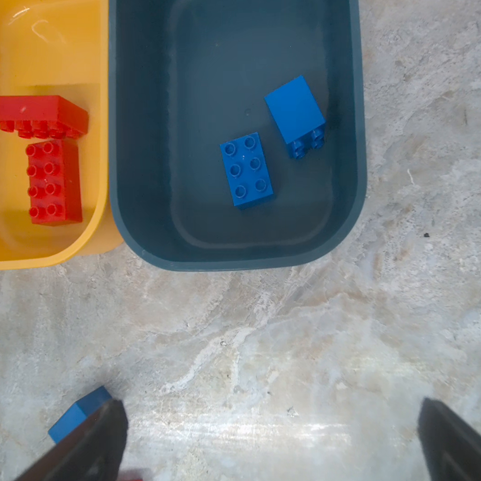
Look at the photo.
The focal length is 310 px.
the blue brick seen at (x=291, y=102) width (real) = 1.2 inches
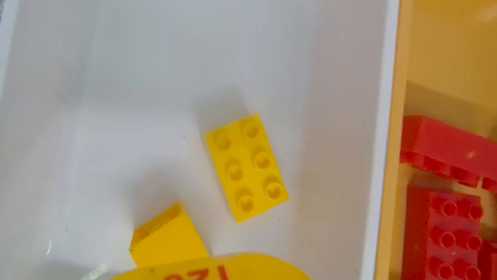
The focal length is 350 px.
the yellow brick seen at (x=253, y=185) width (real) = 1.2 inches
